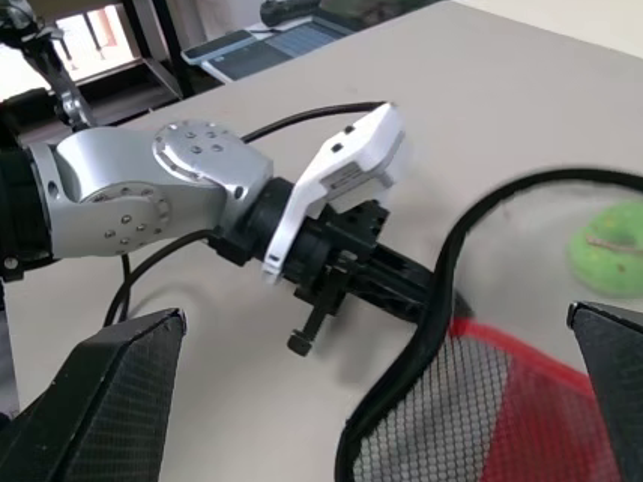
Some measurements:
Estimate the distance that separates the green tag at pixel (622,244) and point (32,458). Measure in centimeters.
Roughly 36.8 cm.

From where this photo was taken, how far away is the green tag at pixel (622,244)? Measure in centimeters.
Roughly 36.0 cm.

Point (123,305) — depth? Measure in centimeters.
Roughly 38.5 cm.

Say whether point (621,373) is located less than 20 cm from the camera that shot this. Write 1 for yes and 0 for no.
1

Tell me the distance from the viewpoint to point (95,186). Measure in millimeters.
Roughly 276 mm.

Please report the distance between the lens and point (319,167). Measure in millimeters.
Roughly 302 mm.

